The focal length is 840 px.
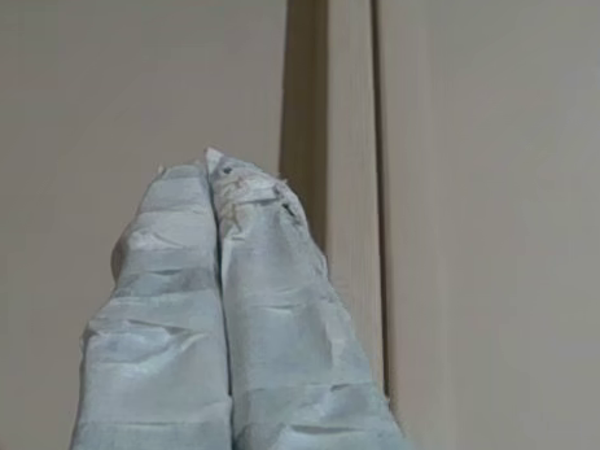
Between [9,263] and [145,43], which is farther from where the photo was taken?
[145,43]

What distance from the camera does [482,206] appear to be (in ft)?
0.879

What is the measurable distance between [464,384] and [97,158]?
0.122 meters

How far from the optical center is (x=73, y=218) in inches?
9.06

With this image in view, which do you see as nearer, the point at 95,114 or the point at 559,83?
the point at 95,114

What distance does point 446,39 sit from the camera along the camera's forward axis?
0.997 ft

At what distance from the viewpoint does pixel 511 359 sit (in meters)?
0.238

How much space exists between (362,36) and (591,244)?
93 millimetres

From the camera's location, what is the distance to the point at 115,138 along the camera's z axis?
0.249 meters

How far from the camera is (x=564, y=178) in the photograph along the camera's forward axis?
0.280 metres

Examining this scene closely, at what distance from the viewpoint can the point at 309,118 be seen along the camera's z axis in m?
0.267

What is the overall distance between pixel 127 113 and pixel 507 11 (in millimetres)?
148

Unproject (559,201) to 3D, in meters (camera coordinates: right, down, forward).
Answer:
(0.077, -0.007, 0.274)

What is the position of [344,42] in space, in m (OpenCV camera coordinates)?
(0.011, -0.055, 0.256)

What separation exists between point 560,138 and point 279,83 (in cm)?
9.4

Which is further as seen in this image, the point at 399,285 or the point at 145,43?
the point at 145,43

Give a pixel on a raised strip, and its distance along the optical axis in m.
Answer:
(355,17), 0.264 m

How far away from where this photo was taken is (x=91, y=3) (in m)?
0.281
